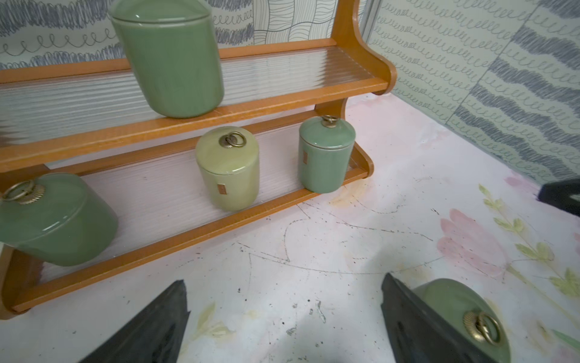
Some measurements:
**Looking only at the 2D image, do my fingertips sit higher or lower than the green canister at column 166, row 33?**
lower

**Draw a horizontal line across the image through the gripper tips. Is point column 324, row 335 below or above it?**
below

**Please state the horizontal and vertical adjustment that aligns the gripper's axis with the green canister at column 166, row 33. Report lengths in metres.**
left by 0.084, then up by 0.108

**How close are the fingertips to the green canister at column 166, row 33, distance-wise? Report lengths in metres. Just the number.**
0.175

